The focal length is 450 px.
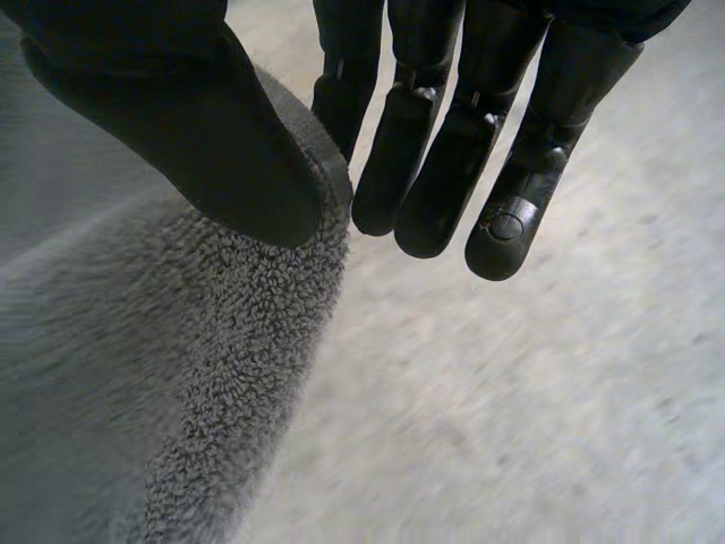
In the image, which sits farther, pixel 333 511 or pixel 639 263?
pixel 639 263

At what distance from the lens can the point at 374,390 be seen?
24.00 inches

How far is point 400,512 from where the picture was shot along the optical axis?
558 millimetres

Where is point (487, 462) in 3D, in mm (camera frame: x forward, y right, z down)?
(589, 171, 258)

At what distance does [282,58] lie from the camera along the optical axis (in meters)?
0.813

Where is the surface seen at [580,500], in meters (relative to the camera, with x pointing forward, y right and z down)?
(0.585, 0.294, 0.307)

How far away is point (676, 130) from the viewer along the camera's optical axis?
0.830 m

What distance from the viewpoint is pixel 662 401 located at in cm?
64.1

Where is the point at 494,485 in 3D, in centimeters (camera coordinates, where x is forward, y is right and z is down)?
(58.0, 17.8, 28.4)

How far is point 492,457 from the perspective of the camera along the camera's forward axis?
59.2 centimetres

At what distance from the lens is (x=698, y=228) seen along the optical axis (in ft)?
2.480

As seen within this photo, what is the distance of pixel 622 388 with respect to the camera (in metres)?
0.643

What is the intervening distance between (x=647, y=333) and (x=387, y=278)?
0.407m

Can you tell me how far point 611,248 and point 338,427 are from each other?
20.51 inches

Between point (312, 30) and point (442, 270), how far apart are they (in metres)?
0.531

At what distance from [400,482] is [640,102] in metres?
0.815

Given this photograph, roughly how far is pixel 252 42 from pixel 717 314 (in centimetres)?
91.9

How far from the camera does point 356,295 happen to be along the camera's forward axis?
0.656 m

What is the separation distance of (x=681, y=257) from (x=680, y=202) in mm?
110
